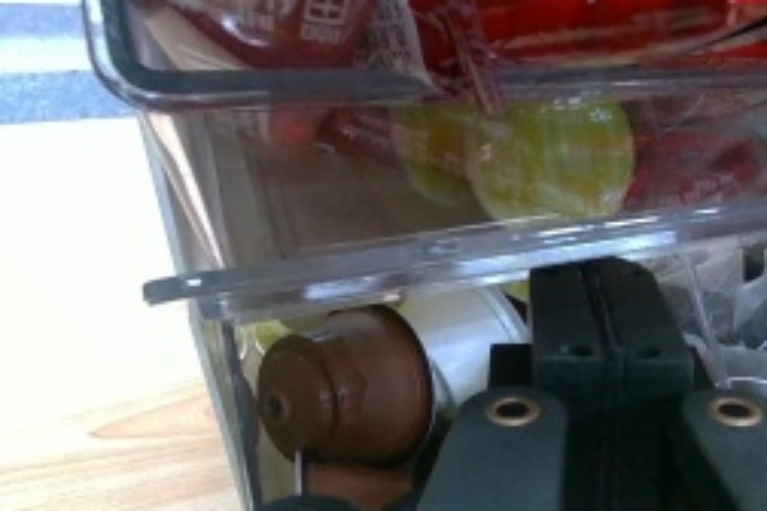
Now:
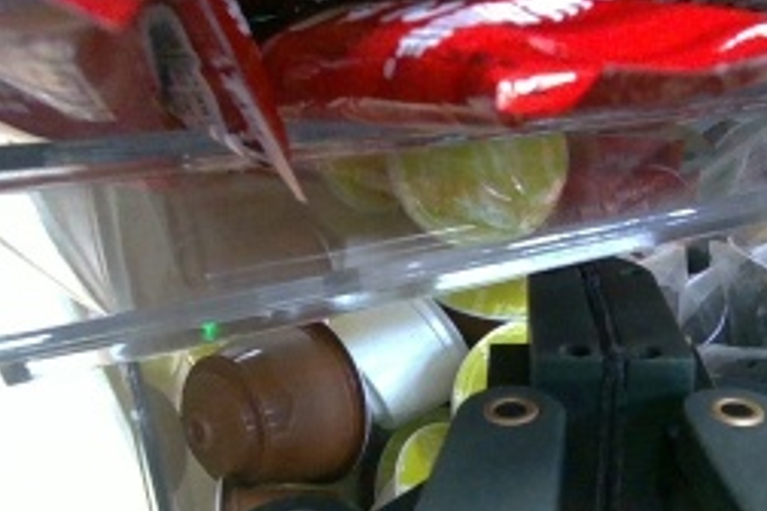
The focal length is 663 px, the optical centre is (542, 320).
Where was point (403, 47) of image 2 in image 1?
out of view
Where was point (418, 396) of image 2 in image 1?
[482, 386]
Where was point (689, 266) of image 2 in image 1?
[745, 272]
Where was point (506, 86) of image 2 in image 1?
out of view
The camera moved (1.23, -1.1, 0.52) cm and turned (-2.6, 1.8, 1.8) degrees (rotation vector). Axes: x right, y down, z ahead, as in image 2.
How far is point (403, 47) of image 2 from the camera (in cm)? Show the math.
Match in image 1: out of view, so can't triangulate
Estimated depth ~ 4.6 cm
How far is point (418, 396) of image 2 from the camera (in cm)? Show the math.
Match in image 1: (482, 386)
Lens distortion: small
With the camera's turn undone = (482, 386) rotated by (2.6, -1.8, -1.8) degrees = (463, 358)
Disparity in x = 463 - 418 = 45 px
Pixels from centre = 463 - 542 = -79 px
Depth = (focal length * move right - pixels from centre * move ahead) / disparity = (663 * 1.23 - (-79) * 0.52) / 45 = (815.49 - (-41.08)) / 45 = 856.57 / 45 = 19.0 cm
